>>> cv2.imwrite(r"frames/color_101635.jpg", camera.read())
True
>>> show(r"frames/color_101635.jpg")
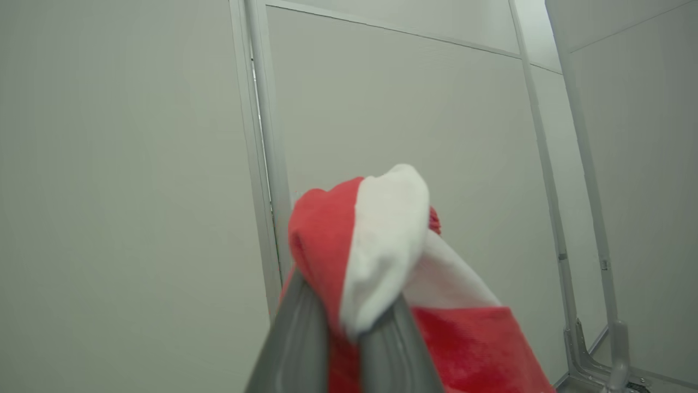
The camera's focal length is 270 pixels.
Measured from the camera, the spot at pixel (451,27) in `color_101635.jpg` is 77 cm away.
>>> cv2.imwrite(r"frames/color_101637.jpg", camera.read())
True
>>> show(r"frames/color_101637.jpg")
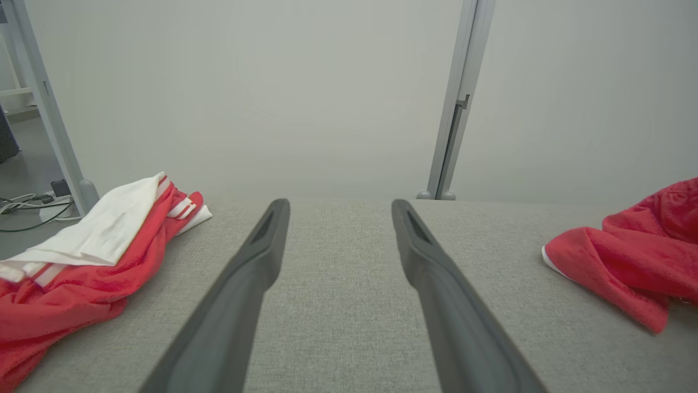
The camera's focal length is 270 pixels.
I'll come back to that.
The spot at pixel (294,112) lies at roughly 65 cm from the camera.
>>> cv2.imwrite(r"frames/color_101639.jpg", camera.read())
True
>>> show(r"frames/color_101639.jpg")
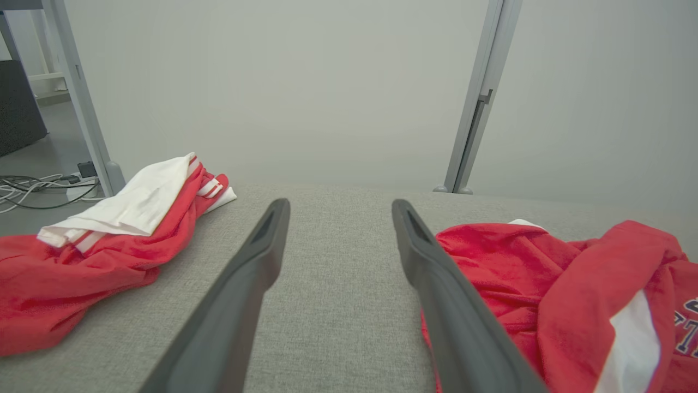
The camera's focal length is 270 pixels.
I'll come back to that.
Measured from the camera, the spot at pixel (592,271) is 21 cm away.
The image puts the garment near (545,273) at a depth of 23 cm.
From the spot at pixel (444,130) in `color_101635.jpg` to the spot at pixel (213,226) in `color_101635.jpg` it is 60 cm.
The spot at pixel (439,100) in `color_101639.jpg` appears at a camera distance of 65 cm.
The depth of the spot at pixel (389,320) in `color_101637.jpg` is 23 cm.
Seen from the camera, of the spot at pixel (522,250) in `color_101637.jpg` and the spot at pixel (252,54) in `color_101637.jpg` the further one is the spot at pixel (252,54) in `color_101637.jpg`.
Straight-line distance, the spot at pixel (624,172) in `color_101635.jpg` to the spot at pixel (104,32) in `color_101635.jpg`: 121 cm.
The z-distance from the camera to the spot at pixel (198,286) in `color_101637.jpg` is 25 cm.
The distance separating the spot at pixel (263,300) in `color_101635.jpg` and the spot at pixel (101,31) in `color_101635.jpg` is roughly 52 cm.
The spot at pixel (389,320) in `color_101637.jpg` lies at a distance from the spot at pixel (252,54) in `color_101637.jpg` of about 61 cm.
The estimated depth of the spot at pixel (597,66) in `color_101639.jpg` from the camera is 59 cm.
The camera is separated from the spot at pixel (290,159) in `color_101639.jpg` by 74 cm.
